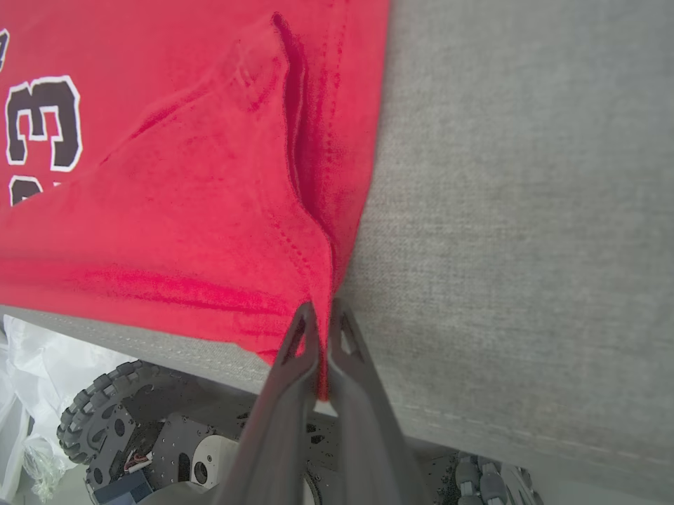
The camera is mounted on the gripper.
Prompt: What's the z-distance of point (x=536, y=53) from the camera?
1) 8.6 centimetres
2) 14.7 centimetres
Response: 1)

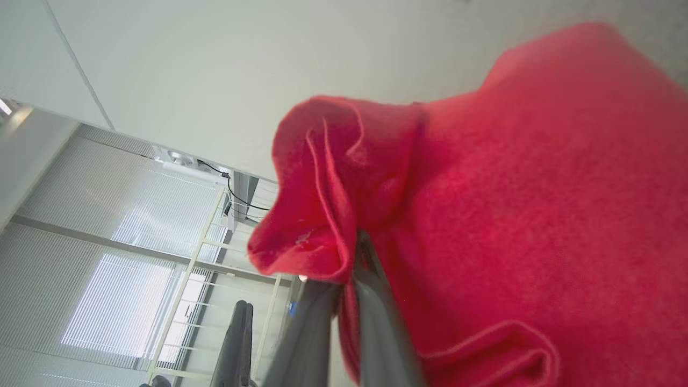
Prompt: What's the z-distance of point (x=112, y=349) from the camera?
1) 134.1 centimetres
2) 205.0 centimetres
3) 87.8 centimetres
Response: 2)

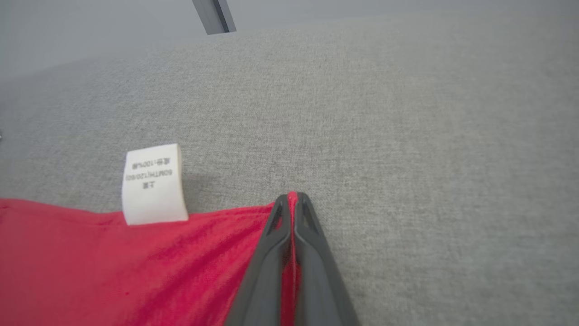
Prompt: What's the z-distance of point (x=486, y=289) from the camera?
1) 4.4 centimetres
2) 2.9 centimetres
3) 6.7 centimetres
4) 1.9 centimetres
Response: 3)

